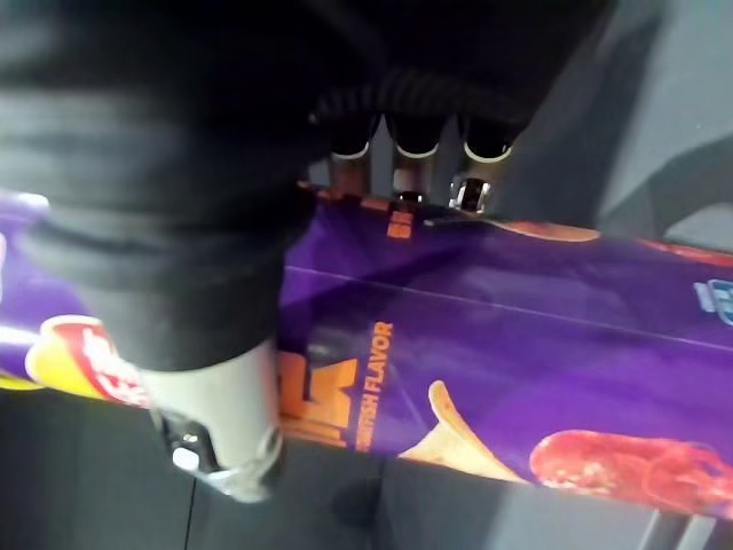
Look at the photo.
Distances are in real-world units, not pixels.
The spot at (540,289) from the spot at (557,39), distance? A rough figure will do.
Best guess: 2 in.
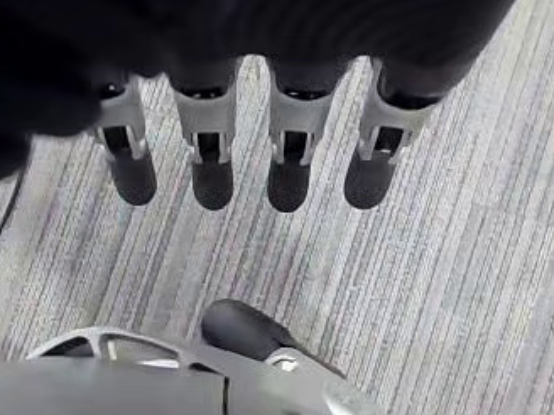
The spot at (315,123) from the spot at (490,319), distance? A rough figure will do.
Best guess: 20 in.
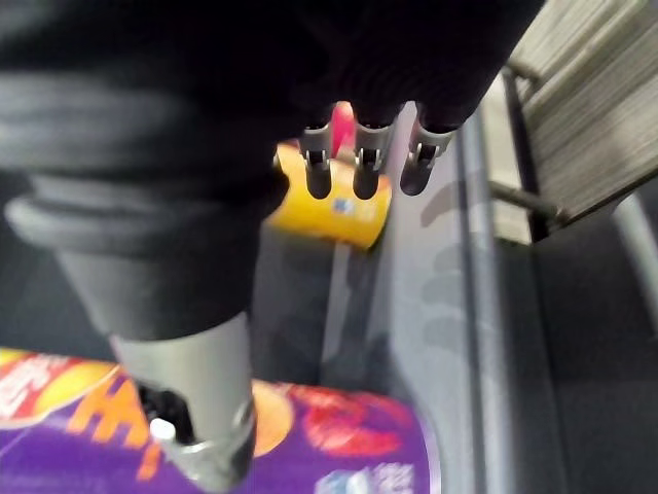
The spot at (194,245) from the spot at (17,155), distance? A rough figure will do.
Best guess: 1 in.
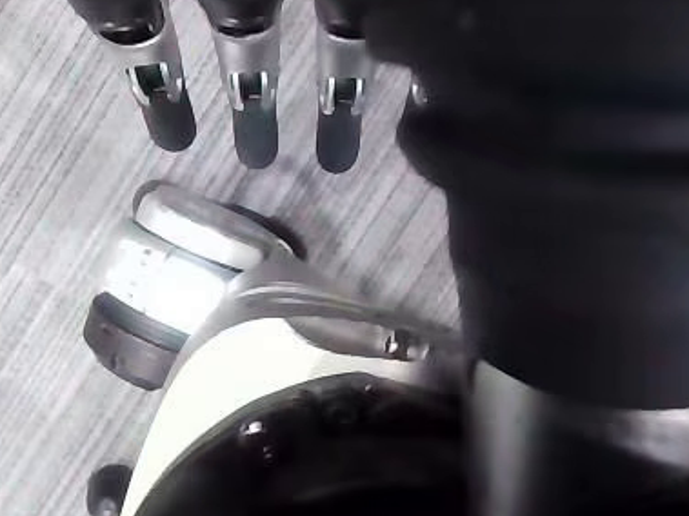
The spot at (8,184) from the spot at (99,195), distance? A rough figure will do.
Best guess: 4 in.
